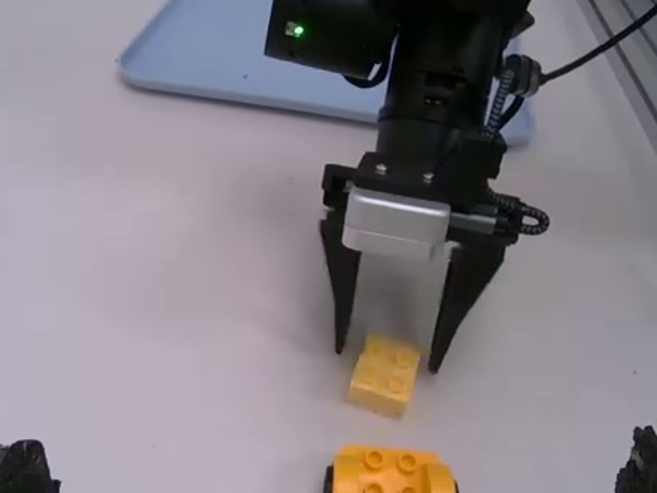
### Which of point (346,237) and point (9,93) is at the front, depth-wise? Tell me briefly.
Point (346,237), by the look of it.

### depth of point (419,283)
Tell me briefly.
Roughly 0.388 m from the viewpoint.

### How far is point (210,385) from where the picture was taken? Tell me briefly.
0.319 m, roughly.

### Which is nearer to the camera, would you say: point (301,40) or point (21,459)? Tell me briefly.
Closer: point (21,459)

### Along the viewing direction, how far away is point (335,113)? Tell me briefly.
Approximately 0.513 m.

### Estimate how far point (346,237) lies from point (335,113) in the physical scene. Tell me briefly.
roughly 0.283 m

